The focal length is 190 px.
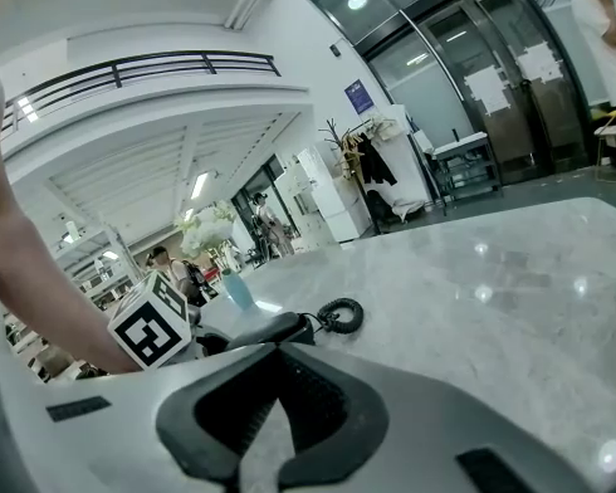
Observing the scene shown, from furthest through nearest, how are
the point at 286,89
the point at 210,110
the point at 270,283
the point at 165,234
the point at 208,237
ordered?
the point at 165,234 > the point at 286,89 > the point at 210,110 > the point at 270,283 > the point at 208,237

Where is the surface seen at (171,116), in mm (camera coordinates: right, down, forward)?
(-1307, -1311, 1373)

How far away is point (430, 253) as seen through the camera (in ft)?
1.097

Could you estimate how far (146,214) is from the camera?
3055mm

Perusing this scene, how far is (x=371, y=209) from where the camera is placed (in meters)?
2.439

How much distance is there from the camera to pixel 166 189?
2.926 m

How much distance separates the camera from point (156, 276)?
0.180 m

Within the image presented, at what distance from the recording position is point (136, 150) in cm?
159.0

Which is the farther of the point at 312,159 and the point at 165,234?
the point at 165,234

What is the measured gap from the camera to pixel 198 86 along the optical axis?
1.472m

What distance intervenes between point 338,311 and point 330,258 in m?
0.274

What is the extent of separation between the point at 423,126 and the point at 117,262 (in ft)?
12.061

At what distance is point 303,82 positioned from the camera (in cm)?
243.2

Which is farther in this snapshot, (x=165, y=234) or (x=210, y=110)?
(x=165, y=234)

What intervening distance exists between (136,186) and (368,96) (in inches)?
143.44

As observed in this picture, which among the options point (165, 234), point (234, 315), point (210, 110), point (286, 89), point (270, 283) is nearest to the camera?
point (234, 315)

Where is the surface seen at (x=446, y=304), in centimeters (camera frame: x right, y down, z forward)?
(17.5, 7.2, 21.2)

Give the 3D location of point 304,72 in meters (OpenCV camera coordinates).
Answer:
(0.037, -2.667, 2.333)

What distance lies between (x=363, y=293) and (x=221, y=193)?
420.7 cm

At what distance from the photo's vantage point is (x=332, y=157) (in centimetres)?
267.7

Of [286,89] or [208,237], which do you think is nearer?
[208,237]

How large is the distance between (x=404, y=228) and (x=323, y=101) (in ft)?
7.023

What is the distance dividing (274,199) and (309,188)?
1.132 m
